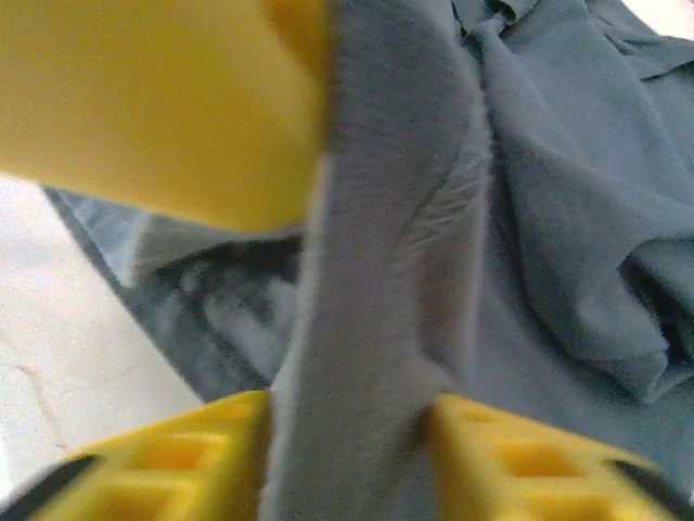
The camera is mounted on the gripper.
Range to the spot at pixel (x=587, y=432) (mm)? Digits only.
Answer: 183
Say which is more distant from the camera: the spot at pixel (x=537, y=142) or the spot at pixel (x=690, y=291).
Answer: spot at pixel (x=537, y=142)
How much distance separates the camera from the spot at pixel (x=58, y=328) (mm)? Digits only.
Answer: 170
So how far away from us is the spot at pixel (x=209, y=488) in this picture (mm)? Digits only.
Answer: 57
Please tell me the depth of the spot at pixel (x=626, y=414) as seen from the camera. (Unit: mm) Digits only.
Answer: 189
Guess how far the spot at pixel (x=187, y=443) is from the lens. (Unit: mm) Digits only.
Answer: 72
